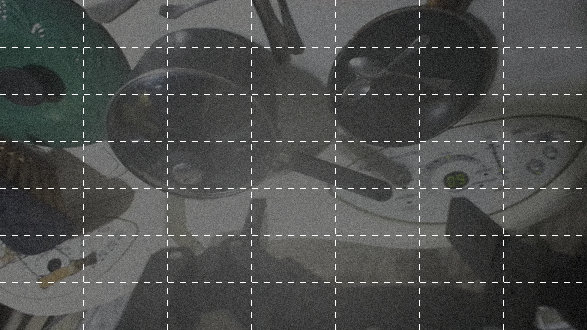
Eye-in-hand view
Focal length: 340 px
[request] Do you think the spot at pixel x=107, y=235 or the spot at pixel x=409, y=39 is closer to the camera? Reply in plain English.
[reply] Between the spot at pixel x=107, y=235 and the spot at pixel x=409, y=39, the lens is nearest to the spot at pixel x=409, y=39.
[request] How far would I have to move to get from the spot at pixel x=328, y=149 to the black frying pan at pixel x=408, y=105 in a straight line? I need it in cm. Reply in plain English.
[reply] distance from the spot at pixel x=328, y=149 to the black frying pan at pixel x=408, y=105 is roughly 13.9 cm
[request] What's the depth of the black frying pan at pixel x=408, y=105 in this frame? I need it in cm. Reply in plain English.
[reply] The black frying pan at pixel x=408, y=105 is at a depth of 48.7 cm.
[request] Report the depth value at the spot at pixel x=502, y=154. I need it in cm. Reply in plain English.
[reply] The picture puts the spot at pixel x=502, y=154 at a depth of 47.7 cm.
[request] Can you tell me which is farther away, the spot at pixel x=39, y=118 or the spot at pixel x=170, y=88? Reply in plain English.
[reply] In this photo, of the spot at pixel x=39, y=118 and the spot at pixel x=170, y=88, the more distant one is the spot at pixel x=39, y=118.
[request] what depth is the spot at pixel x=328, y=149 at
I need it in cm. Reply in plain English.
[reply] The spot at pixel x=328, y=149 appears at a camera distance of 54.6 cm.
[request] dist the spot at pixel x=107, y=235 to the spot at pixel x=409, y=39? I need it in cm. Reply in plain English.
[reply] distance from the spot at pixel x=107, y=235 to the spot at pixel x=409, y=39 is roughly 58.4 cm
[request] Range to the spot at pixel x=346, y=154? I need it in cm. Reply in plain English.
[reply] The camera depth at the spot at pixel x=346, y=154 is 53.4 cm.
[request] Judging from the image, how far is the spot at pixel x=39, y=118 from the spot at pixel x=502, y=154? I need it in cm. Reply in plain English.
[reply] In the real scene, the spot at pixel x=39, y=118 and the spot at pixel x=502, y=154 are separated by 64.8 cm, point to point.
